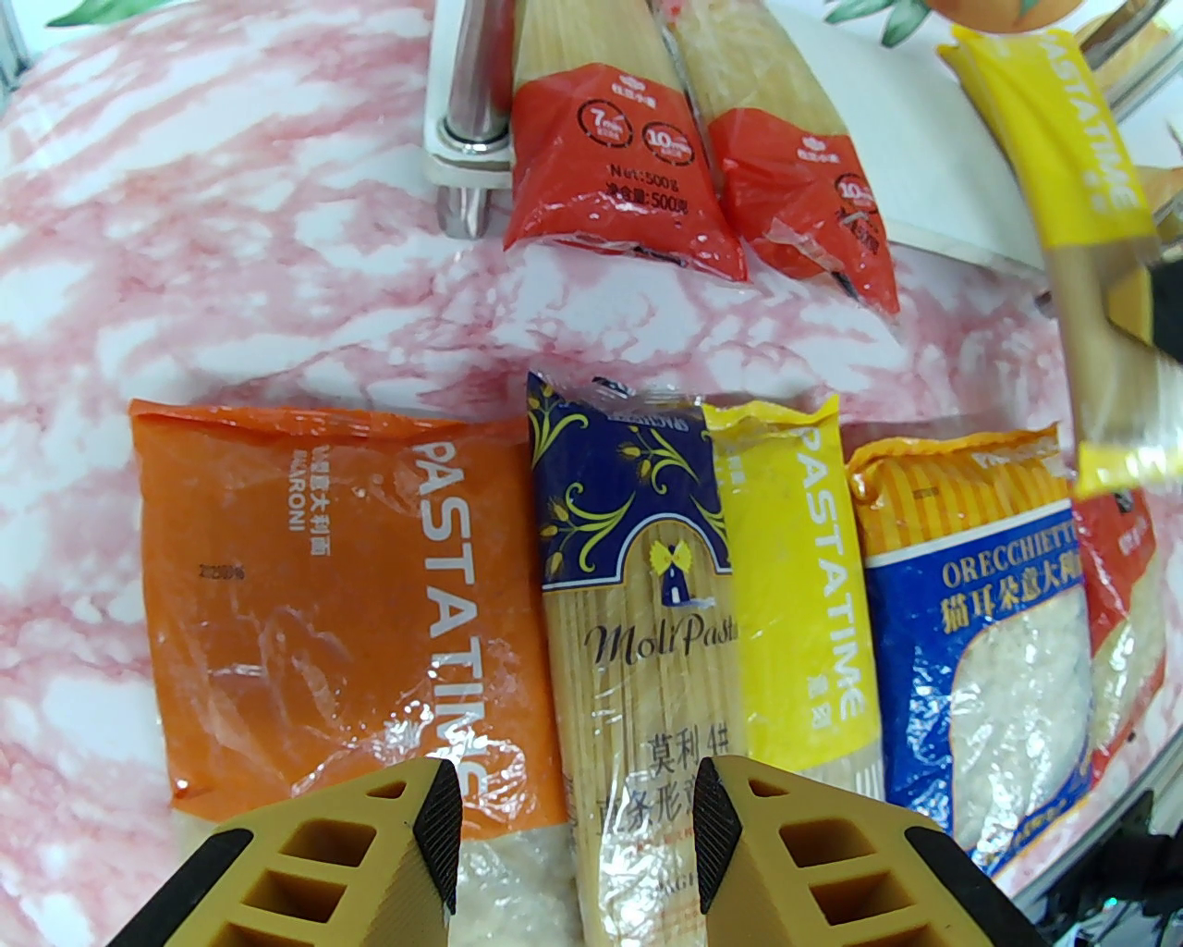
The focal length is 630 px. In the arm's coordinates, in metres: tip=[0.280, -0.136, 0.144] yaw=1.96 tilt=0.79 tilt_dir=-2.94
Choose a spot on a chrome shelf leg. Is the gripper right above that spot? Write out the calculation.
Chrome shelf leg: pixel (471, 93)
Where the gripper would land: (484, 716)
Gap right in the image ≈ -0.019 m
Gap up in the image ≈ 0.193 m
Image right, in the arm's axes = (cos(yaw), sin(yaw)) = (cos(1.96), sin(1.96)) = (-0.379, 0.925)
Image up, in the arm's axes = (-sin(yaw), cos(yaw)) = (-0.925, -0.379)
Move = gap right × image right + gap up × image up = -0.019 × (-0.379, 0.925) + 0.193 × (-0.925, -0.379) = (-0.171, -0.091) m
New position = tip + move = (0.280, -0.136) + (-0.171, -0.091) = (0.109, -0.227) m
Length of the move = √((-0.171)² + (-0.091)²) = 0.194 m
Lined up (within 0.02 m)? 0.194 ≥ 0.02, so no
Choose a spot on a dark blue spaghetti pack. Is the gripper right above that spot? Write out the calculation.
Dark blue spaghetti pack: pixel (628, 556)
Where the gripper would land: (484, 716)
Gap right in the image ≈ 0.045 m
Gap up in the image ≈ 0.051 m
Image right, in the arm's axes = (cos(yaw), sin(yaw)) = (cos(1.96), sin(1.96)) = (-0.379, 0.925)
Image up, in the arm's axes = (-sin(yaw), cos(yaw)) = (-0.925, -0.379)
Move = gap right × image right + gap up × image up = 0.045 × (-0.379, 0.925) + 0.051 × (-0.925, -0.379) = (-0.064, 0.022) m
New position = tip + move = (0.280, -0.136) + (-0.064, 0.022) = (0.216, -0.114) m
Length of the move = √((-0.064)² + 0.022²) = 0.068 m
Lined up (within 0.02 m)? 0.068 ≥ 0.02, so no
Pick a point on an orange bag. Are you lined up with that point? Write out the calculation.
Orange bag: pixel (305, 574)
Where the gripper would land: (484, 716)
Gap right in the image ≈ -0.057 m
Gap up in the image ≈ 0.041 m
Image right, in the arm's axes = (cos(yaw), sin(yaw)) = (cos(1.96), sin(1.96)) = (-0.379, 0.925)
Image up, in the arm's axes = (-sin(yaw), cos(yaw)) = (-0.925, -0.379)
Move = gap right × image right + gap up × image up = -0.057 × (-0.379, 0.925) + 0.041 × (-0.925, -0.379) = (-0.016, -0.068) m
New position = tip + move = (0.280, -0.136) + (-0.016, -0.068) = (0.264, -0.204) m
Length of the move = √((-0.016)² + (-0.068)²) = 0.070 m
Lined up (within 0.02 m)? 0.070 ≥ 0.02, so no
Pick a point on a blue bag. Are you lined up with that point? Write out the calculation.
Blue bag: pixel (970, 630)
Where the gripper would land: (484, 716)
Gap right in the image ≈ 0.223 m
Gap up in the image ≈ 0.017 m
Image right, in the arm's axes = (cos(yaw), sin(yaw)) = (cos(1.96), sin(1.96)) = (-0.379, 0.925)
Image up, in the arm's axes = (-sin(yaw), cos(yaw)) = (-0.925, -0.379)
Move = gap right × image right + gap up × image up = 0.223 × (-0.379, 0.925) + 0.017 × (-0.925, -0.379) = (-0.100, 0.200) m
New position = tip + move = (0.280, -0.136) + (-0.100, 0.200) = (0.180, 0.064) m
Length of the move = √((-0.100)² + 0.200²) = 0.224 m
Lined up (within 0.02 m)? 0.224 ≥ 0.02, so no
